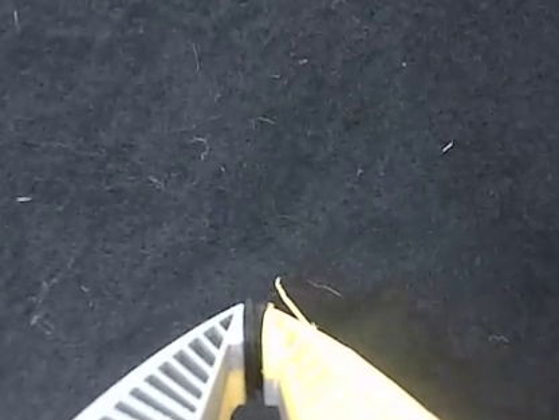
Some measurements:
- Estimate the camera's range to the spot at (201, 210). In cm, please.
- about 16.2cm
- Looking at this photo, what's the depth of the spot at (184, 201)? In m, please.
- about 0.162m
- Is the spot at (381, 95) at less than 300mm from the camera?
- yep
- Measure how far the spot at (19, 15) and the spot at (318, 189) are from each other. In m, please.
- about 0.095m
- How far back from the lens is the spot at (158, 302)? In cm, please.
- about 15.5cm
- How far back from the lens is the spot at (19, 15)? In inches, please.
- about 6.7in
